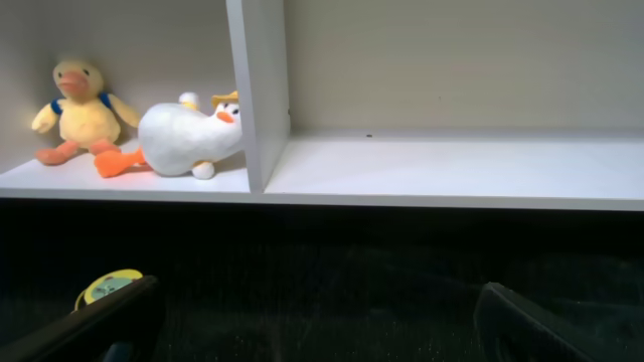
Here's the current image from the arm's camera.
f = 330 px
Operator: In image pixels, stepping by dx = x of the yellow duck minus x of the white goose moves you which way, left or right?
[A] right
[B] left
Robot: B
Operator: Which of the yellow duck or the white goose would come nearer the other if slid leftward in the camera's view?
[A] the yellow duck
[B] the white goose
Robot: B
